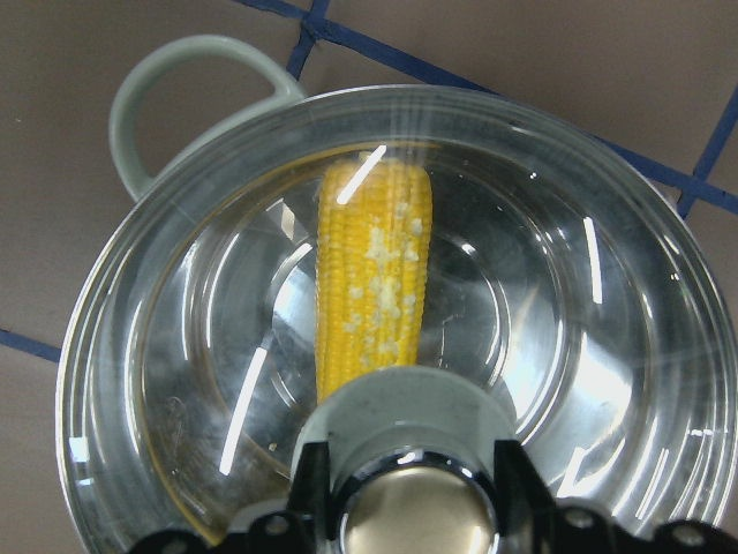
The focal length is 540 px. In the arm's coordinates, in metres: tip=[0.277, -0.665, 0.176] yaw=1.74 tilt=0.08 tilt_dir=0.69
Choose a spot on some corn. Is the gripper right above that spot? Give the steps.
Corn: at (375, 210)
Going straight down, the gripper lands at: (411, 471)
Offset right in the image ≈ -0.005 m
Offset up in the image ≈ 0.075 m
Image right, in the arm's axes = (cos(yaw), sin(yaw)) = (cos(1.74), sin(1.74)) = (-0.168, 0.986)
Image up, in the arm's axes = (-sin(yaw), cos(yaw)) = (-0.986, -0.168)
Move = offset right * image right + offset up * image up = -0.005 * (-0.168, 0.986) + 0.075 * (-0.986, -0.168) = (-0.073, -0.018) m
Target = tip + move = (0.277, -0.665) + (-0.073, -0.018) = (0.204, -0.683) m
Length of the move = sqrt((-0.073)^2 + (-0.018)^2) = 0.075 m
Lined up (within 0.02 m)? 0.075 >= 0.02, so no
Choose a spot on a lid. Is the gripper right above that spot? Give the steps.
Lid: at (572, 299)
Going straight down, the gripper lands at: (411, 471)
Offset right in the image ≈ 0.091 m
Offset up in the image ≈ 0.028 m
Image right, in the arm's axes = (cos(yaw), sin(yaw)) = (cos(1.74), sin(1.74)) = (-0.168, 0.986)
Image up, in the arm's axes = (-sin(yaw), cos(yaw)) = (-0.986, -0.168)
Move = offset right * image right + offset up * image up = 0.091 * (-0.168, 0.986) + 0.028 * (-0.986, -0.168) = (-0.043, 0.085) m
Target = tip + move = (0.277, -0.665) + (-0.043, 0.085) = (0.234, -0.580) m
Length of the move = sqrt((-0.043)^2 + 0.085^2) = 0.095 m
Lined up (within 0.02 m)? 0.095 >= 0.02, so no
